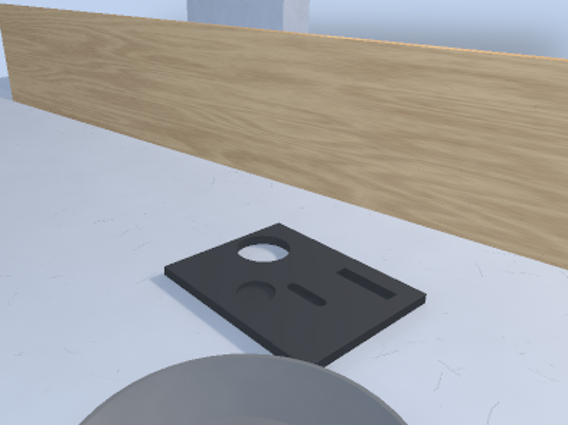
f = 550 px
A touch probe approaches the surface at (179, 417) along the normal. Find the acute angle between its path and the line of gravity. about 28°
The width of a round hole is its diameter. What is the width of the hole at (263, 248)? about 0.05 metres
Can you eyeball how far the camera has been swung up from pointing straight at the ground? about 66°
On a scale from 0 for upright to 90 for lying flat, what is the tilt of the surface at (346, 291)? about 89°
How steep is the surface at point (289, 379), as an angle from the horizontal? about 30°
